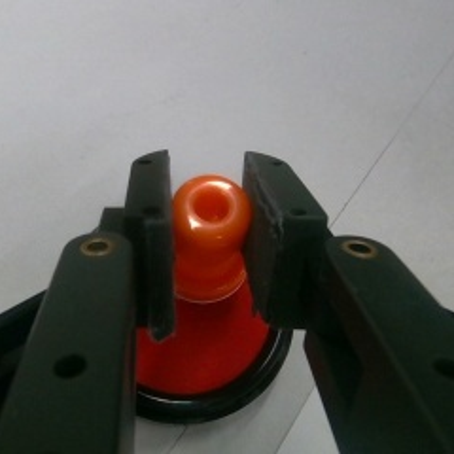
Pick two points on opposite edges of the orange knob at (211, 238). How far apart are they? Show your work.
Real size ≈ 3.1 cm
Edges: (211, 176), (211, 301)
Size in the image = 301 - 176 = 125 px
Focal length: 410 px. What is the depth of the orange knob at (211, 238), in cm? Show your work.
Depth = focal length · real size / size in the image = 410 · 3.1 / 125 = 10.2 cm
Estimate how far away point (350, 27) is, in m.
0.226
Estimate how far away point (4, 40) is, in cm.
18.8
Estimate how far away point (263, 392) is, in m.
0.121
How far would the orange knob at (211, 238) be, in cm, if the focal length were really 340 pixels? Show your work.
Depth = focal length · real size / size in the image = 340 · 3.1 / 125 = 8.4 cm
